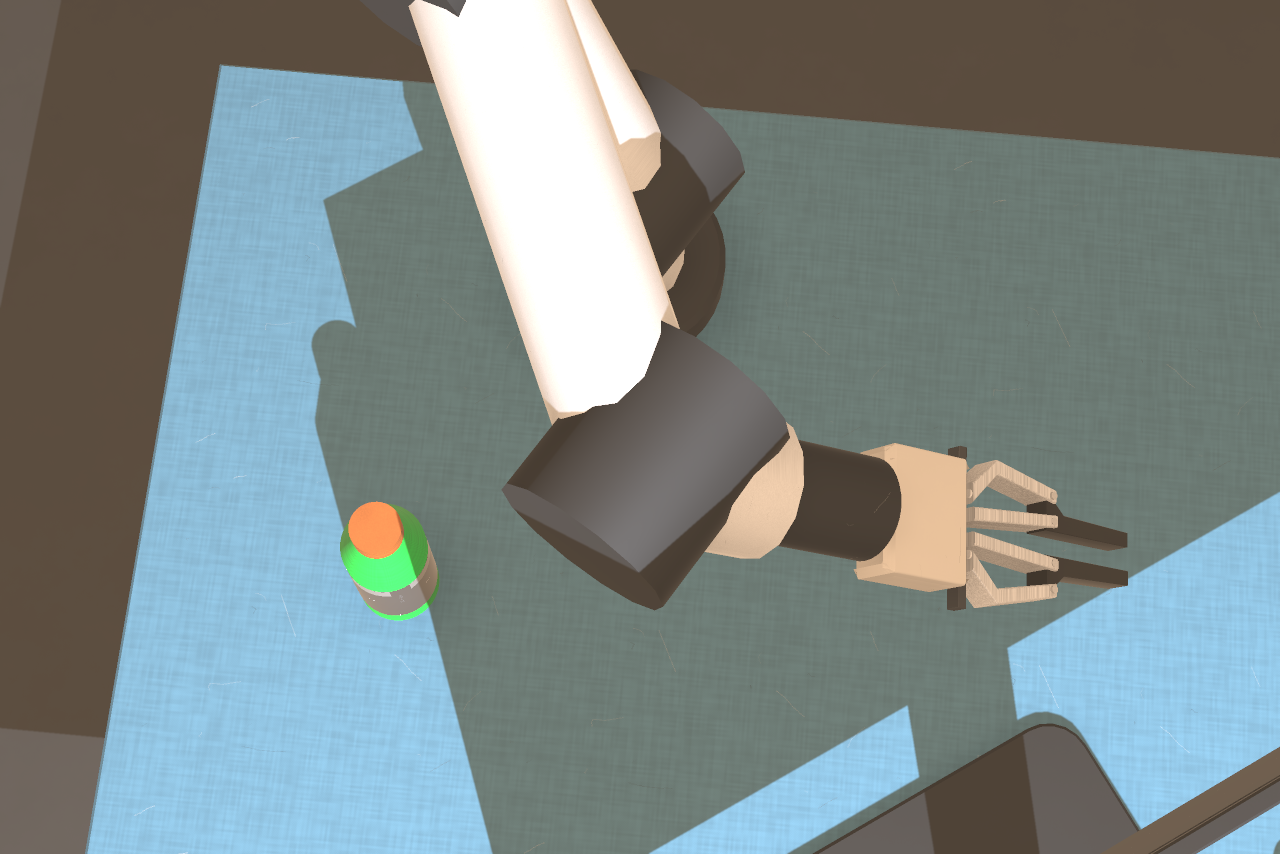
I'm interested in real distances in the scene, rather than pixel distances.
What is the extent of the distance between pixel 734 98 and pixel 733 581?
1.002 meters

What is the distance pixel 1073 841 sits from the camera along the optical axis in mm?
1227

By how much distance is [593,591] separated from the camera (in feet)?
4.202

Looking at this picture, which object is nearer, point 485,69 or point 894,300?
point 485,69

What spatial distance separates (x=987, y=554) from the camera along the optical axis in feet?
3.735

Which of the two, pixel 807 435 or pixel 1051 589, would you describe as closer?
pixel 1051 589

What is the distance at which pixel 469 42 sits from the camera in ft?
3.289

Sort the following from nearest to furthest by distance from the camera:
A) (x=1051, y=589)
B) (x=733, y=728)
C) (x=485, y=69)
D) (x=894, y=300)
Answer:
(x=485, y=69), (x=1051, y=589), (x=733, y=728), (x=894, y=300)

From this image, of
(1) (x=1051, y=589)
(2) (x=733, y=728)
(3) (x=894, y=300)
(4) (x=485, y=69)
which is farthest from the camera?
(3) (x=894, y=300)

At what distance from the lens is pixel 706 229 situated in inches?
51.83

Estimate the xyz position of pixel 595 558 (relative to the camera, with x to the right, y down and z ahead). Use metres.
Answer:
(-0.022, 0.065, 1.009)

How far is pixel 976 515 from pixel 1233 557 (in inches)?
9.89

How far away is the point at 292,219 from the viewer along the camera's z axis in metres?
1.354

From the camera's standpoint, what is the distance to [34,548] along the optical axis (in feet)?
6.653

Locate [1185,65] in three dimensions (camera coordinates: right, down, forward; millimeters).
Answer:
(583, -387, 2197)

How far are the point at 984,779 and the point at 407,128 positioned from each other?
566 millimetres

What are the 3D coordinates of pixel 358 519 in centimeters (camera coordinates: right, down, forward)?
(-15.8, 5.2, 115.6)

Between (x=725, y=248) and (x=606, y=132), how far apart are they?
341 mm

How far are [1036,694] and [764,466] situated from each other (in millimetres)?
340

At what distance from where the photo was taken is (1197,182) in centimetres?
136.7

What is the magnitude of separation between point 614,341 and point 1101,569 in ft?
1.176

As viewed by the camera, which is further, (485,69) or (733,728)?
(733,728)

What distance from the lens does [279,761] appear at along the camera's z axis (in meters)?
1.248
